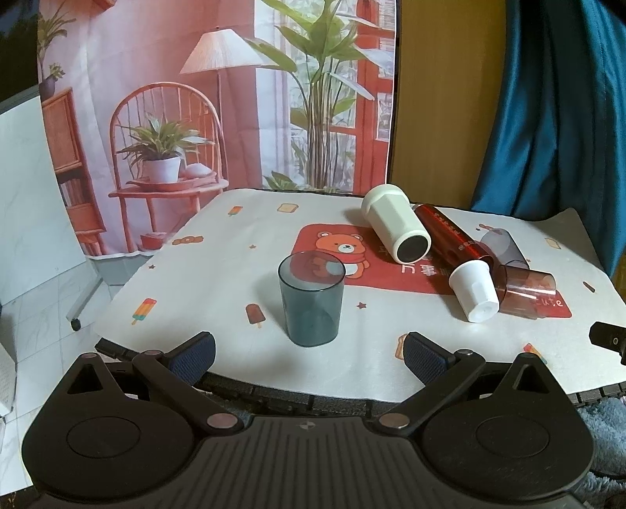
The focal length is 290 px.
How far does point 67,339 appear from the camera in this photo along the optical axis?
87.6cm

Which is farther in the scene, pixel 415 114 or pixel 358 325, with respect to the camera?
pixel 415 114

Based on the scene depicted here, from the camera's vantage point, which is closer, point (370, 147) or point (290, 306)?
point (290, 306)

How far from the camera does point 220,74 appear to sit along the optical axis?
663mm

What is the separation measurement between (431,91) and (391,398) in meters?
0.725

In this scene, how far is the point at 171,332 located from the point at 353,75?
76.1cm

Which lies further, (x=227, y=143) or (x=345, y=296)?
(x=227, y=143)

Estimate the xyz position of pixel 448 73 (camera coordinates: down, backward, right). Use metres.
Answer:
(-0.478, -0.552, 0.350)

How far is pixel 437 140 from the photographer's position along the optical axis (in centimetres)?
67.5

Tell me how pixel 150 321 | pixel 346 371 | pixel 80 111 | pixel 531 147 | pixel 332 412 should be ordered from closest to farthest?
pixel 332 412
pixel 346 371
pixel 150 321
pixel 531 147
pixel 80 111

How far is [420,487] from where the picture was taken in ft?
0.126

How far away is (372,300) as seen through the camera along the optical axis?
395 mm

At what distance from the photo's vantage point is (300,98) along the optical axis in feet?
2.371

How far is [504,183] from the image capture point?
583 mm

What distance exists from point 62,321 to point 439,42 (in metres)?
1.714

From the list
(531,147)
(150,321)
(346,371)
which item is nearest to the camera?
(346,371)

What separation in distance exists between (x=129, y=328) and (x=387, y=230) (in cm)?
40.9

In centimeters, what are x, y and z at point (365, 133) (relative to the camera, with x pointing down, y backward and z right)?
(-38.3, -78.1, 16.5)

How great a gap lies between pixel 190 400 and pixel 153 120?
928mm

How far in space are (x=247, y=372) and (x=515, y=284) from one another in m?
0.369

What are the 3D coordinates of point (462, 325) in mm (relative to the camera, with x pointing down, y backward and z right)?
(82, -350, 208)

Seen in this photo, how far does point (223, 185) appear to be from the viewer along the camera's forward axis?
87.8 cm

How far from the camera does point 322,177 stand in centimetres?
86.6
